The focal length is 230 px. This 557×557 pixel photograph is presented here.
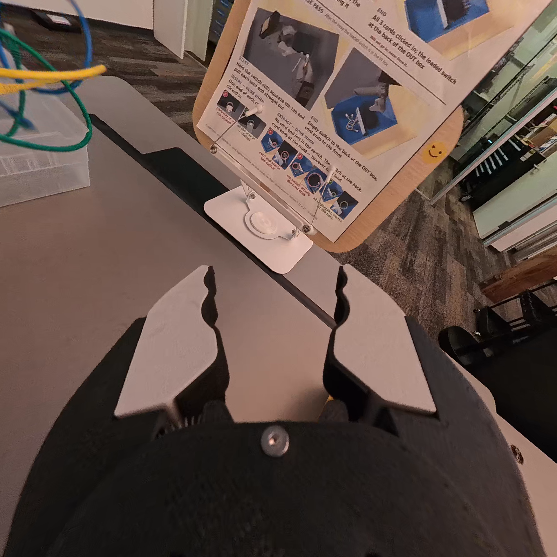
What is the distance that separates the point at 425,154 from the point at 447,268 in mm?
2681

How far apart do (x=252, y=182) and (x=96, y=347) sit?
30.4 centimetres

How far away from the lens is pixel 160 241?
400 mm

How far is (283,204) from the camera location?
36.3cm

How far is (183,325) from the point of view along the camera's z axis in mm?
85

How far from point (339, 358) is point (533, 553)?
1.84 inches

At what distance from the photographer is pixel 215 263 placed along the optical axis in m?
0.424

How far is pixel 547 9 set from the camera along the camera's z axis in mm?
3612

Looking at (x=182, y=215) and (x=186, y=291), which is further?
(x=182, y=215)

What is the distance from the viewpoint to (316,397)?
36.8 centimetres

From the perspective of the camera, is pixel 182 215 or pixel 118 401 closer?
pixel 118 401

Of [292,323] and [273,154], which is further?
[292,323]

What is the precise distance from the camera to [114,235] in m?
0.371

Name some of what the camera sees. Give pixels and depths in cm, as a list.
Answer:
- white stand [262, 232]: 50.4 cm
- wooden board [401, 175]: 30.8 cm
- table [90, 286]: 31.9 cm

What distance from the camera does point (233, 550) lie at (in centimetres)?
3.7

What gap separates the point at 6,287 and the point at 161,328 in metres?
0.345

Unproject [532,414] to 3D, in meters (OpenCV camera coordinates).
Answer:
(0.728, 0.391, 0.669)

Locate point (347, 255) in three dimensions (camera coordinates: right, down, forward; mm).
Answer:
(552, -186, 1857)
